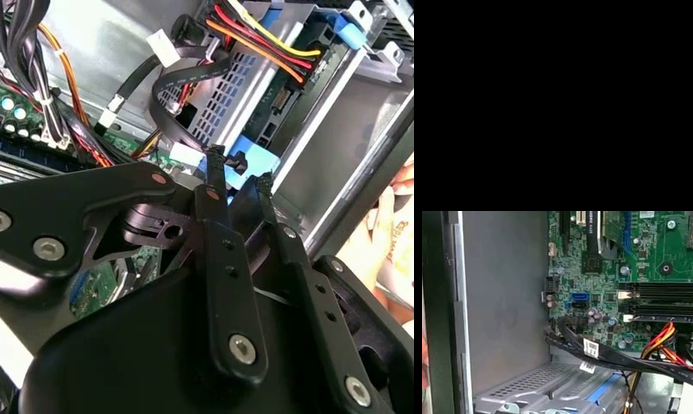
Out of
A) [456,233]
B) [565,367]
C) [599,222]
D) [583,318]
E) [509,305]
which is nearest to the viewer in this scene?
[456,233]

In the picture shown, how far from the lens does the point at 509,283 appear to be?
27.1 centimetres

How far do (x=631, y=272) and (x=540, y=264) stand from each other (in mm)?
90

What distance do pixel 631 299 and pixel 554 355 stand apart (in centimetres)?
10.7

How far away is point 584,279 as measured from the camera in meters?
0.312

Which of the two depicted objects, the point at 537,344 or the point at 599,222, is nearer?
the point at 599,222

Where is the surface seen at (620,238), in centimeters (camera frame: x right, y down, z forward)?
(5.4, -6.3, 27.0)

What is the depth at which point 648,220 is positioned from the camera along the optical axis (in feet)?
0.928

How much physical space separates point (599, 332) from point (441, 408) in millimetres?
167

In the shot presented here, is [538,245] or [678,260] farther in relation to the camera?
[538,245]

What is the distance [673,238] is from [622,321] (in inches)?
3.42

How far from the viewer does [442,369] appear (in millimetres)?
192

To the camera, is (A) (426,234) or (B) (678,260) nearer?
(A) (426,234)

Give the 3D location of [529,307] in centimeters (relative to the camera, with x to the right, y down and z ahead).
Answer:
(-2.6, -0.4, 30.0)

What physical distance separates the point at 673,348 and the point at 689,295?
0.173ft

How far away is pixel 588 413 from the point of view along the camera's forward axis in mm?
193

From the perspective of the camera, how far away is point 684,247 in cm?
27.1

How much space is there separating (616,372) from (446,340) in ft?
0.527

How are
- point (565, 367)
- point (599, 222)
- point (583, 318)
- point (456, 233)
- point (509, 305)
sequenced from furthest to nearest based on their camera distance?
point (565, 367)
point (583, 318)
point (509, 305)
point (599, 222)
point (456, 233)

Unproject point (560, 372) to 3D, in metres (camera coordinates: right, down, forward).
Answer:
(0.003, 0.057, 0.293)

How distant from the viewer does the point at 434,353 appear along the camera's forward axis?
0.635 feet

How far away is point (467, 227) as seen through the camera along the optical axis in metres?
0.221

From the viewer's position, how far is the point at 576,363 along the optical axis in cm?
32.8
